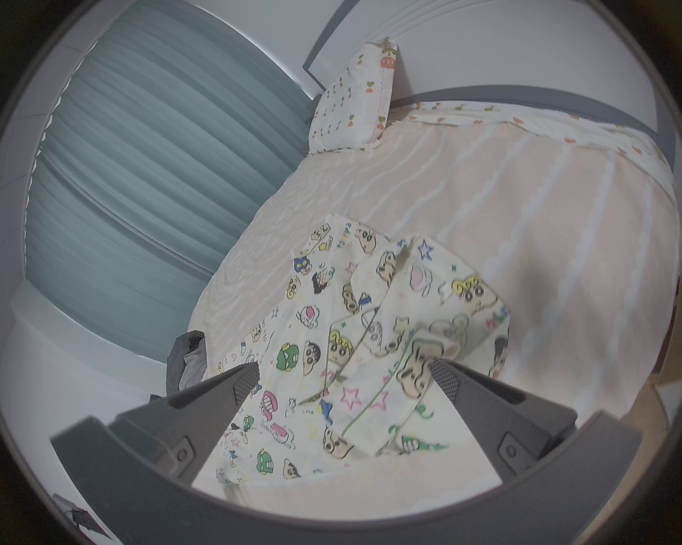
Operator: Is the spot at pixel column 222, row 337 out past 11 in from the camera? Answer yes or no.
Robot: Yes.
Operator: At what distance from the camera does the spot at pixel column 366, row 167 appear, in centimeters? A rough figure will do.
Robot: 44 cm.
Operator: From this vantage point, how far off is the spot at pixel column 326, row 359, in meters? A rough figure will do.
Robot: 0.24 m.
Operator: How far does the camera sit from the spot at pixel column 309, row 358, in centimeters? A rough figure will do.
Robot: 26 cm.
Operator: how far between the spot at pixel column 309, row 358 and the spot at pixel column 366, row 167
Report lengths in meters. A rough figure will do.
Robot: 0.46 m.
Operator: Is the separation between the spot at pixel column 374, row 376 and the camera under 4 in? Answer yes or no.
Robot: No.
